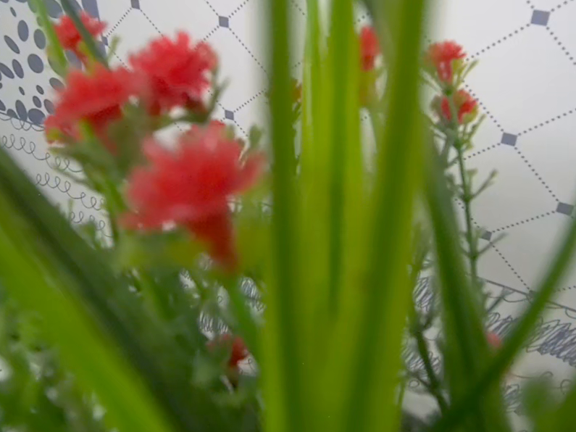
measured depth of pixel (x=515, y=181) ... 0.246 m.
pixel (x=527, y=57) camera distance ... 0.216 m.
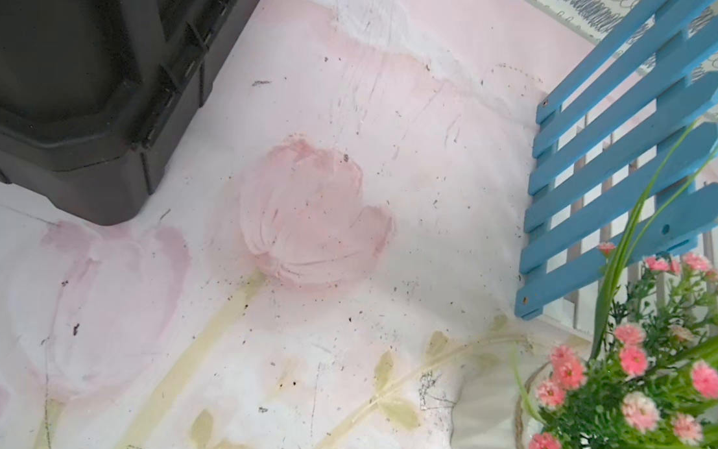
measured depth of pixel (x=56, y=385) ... 0.232 m.
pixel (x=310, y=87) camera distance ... 0.353 m.
